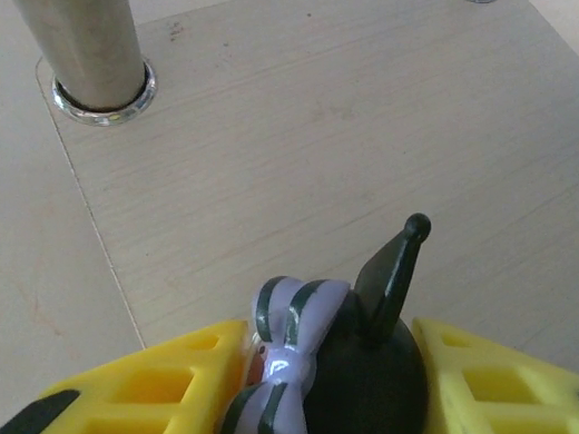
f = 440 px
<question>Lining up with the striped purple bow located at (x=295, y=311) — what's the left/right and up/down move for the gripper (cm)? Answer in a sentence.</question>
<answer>For a straight-on approach to the striped purple bow located at (x=295, y=311), shift the end effector 0.5 centimetres left and 2.6 centimetres up.</answer>
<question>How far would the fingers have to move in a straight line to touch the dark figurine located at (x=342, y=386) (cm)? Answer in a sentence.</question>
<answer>The distance from the fingertips to the dark figurine located at (x=342, y=386) is 3.0 centimetres.</answer>
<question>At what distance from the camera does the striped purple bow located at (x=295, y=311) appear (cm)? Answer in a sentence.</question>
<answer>From the lens, the striped purple bow located at (x=295, y=311) is about 6.5 centimetres away.</answer>
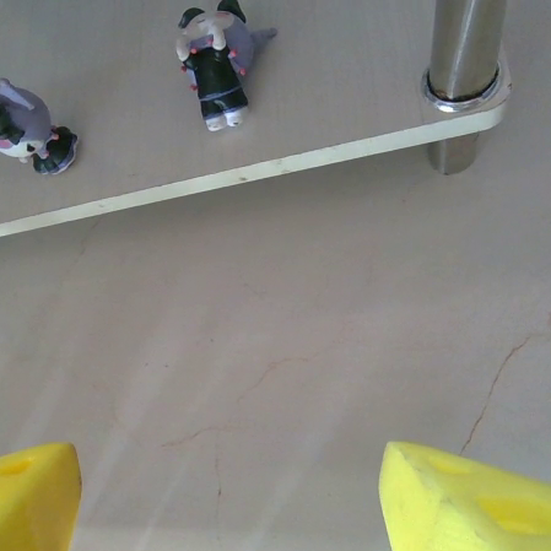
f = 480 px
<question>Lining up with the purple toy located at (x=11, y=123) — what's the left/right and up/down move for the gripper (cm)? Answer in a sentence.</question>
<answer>For a straight-on approach to the purple toy located at (x=11, y=123), shift the end effector 10.8 centimetres left and 4.2 centimetres up.</answer>
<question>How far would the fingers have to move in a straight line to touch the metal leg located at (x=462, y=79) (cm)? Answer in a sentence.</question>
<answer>The distance from the fingertips to the metal leg located at (x=462, y=79) is 18.2 centimetres.</answer>
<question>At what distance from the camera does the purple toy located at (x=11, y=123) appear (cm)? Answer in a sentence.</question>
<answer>From the lens, the purple toy located at (x=11, y=123) is about 23.6 centimetres away.</answer>
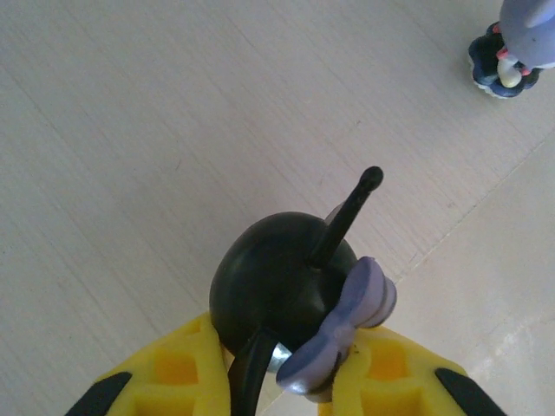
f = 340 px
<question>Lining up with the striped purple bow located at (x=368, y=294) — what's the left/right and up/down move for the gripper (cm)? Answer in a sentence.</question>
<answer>For a straight-on approach to the striped purple bow located at (x=368, y=294), shift the end effector 1.7 centimetres right and 2.6 centimetres up.</answer>
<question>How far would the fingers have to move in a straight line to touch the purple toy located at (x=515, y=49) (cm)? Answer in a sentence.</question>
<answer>The distance from the fingertips to the purple toy located at (x=515, y=49) is 11.4 centimetres.</answer>
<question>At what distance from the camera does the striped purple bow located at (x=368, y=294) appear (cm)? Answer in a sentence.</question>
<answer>From the lens, the striped purple bow located at (x=368, y=294) is about 7.0 centimetres away.</answer>
